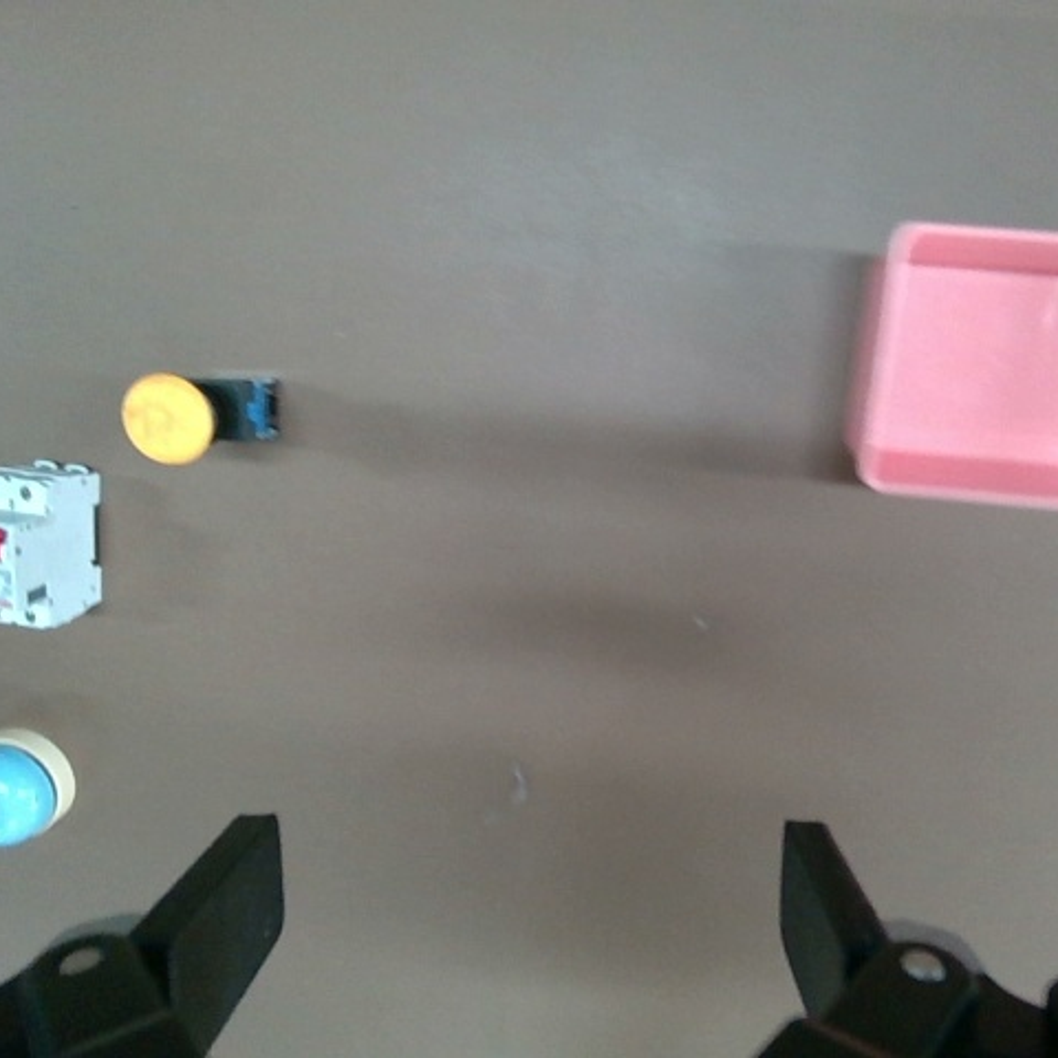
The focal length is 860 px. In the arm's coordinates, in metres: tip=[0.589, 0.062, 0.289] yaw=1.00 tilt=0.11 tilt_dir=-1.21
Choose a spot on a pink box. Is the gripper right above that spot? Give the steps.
Pink box: pixel (1043, 369)
Spot straight below the gripper: (606, 532)
Error right in the image: about 0.216 m
Error up in the image: about 0.083 m
Image right, in the arm's axes = (cos(yaw), sin(yaw)) = (cos(1.00), sin(1.00)) = (0.540, 0.841)
Image up, in the arm's axes = (-sin(yaw), cos(yaw)) = (-0.841, 0.540)
Move = error right * image right + error up * image up = 0.216 * (0.540, 0.841) + 0.083 * (-0.841, 0.540) = (0.047, 0.226) m
Goal = tip + move = (0.589, 0.062) + (0.047, 0.226) = (0.636, 0.288) m
Distance to move = sqrt(0.047^2 + 0.226^2) = 0.231 m
Lined up (within 0.02 m)? 0.231 >= 0.02, so no
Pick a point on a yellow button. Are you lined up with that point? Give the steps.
Yellow button: pixel (166, 417)
Spot straight below the gripper: (606, 532)
Error right in the image: about -0.186 m
Error up in the image: about 0.068 m
Image right, in the arm's axes = (cos(yaw), sin(yaw)) = (cos(1.00), sin(1.00)) = (0.540, 0.841)
Image up, in the arm's axes = (-sin(yaw), cos(yaw)) = (-0.841, 0.540)
Move = error right * image right + error up * image up = -0.186 * (0.540, 0.841) + 0.068 * (-0.841, 0.540) = (-0.158, -0.120) m
Goal = tip + move = (0.589, 0.062) + (-0.158, -0.120) = (0.431, -0.058) m
Distance to move = sqrt((-0.158)^2 + (-0.120)^2) = 0.198 m
Lined up (within 0.02 m)? 0.198 >= 0.02, so no
